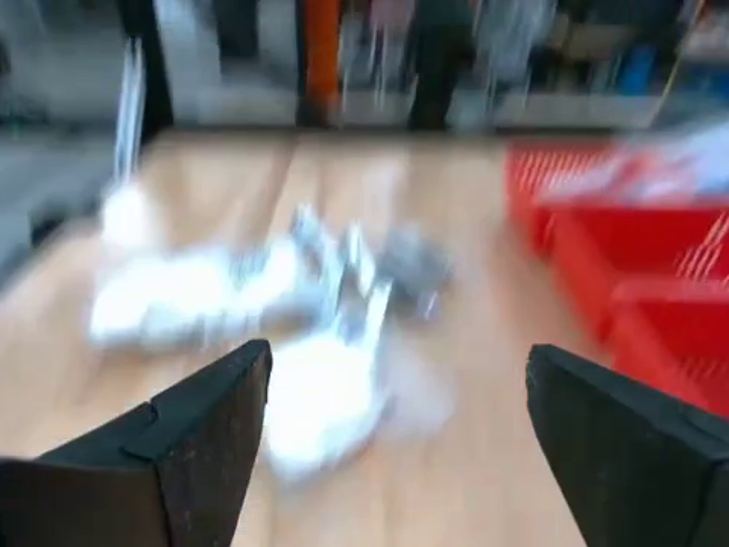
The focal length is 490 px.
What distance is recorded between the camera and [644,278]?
39.1 centimetres

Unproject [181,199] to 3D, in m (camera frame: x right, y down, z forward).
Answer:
(-0.191, -0.077, 0.503)

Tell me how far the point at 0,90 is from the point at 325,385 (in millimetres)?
669

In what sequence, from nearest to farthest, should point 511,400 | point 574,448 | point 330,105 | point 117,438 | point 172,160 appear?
point 117,438 → point 574,448 → point 511,400 → point 172,160 → point 330,105

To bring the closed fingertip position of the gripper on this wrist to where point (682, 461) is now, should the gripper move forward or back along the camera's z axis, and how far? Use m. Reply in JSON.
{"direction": "back", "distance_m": 0.048}

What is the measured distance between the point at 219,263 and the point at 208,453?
0.280 m

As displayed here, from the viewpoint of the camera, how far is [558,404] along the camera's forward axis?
0.089 m

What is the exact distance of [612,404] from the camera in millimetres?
75

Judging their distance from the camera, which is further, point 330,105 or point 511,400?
point 330,105

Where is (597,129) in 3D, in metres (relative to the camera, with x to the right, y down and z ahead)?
(0.318, -0.196, 0.683)

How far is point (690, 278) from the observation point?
1.299 ft

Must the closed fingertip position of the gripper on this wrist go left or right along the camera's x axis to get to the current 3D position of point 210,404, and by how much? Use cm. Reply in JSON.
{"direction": "left", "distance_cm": 2.9}

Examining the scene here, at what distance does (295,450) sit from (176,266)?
166 mm

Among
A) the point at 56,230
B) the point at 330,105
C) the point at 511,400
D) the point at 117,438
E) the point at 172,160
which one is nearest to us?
the point at 117,438

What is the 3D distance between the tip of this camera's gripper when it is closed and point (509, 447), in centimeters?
17.3

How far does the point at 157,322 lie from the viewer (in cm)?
29.5

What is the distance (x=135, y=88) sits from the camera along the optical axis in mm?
586

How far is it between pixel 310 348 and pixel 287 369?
0.076 feet

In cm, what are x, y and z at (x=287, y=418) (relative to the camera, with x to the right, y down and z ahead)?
(-3.7, 6.9, 23.2)

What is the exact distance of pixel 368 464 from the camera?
243 millimetres

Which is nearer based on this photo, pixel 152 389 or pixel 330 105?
pixel 152 389

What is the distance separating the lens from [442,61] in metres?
0.615

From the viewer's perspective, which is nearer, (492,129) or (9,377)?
(9,377)

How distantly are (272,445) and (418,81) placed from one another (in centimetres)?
52.9

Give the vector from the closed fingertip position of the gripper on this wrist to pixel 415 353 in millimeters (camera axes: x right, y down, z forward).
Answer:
(26, 31, 201)

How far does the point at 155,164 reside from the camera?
1.924ft
